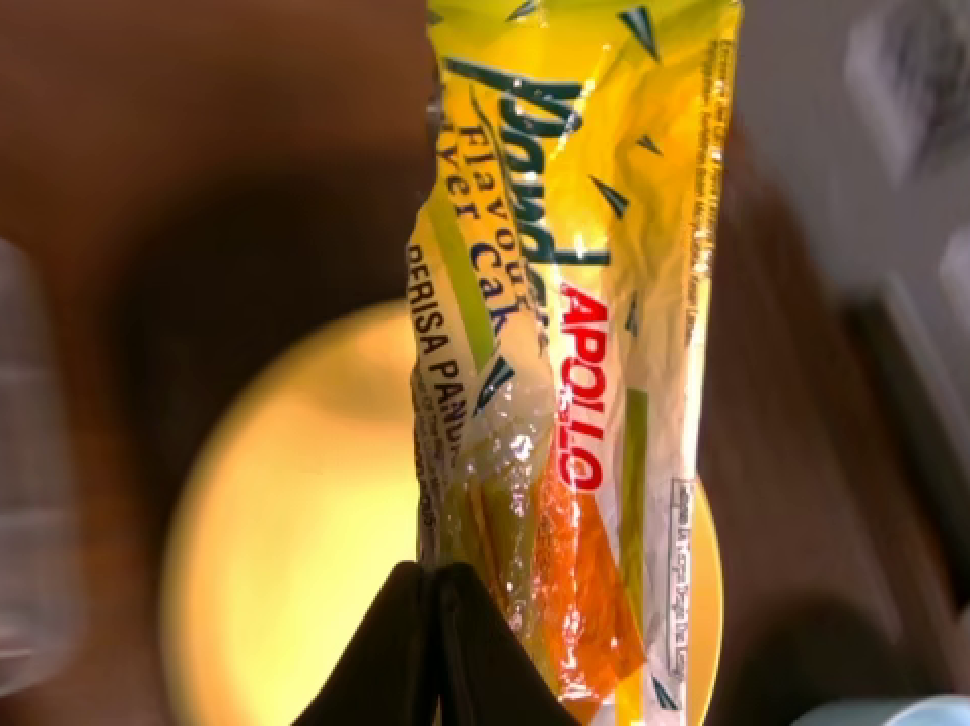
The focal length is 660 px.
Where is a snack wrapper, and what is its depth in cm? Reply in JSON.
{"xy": [563, 240], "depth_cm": 10.2}
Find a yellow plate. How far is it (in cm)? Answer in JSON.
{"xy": [295, 514], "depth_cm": 21.6}
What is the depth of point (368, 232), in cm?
25.0
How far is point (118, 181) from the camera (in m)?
0.228
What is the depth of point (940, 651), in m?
0.288
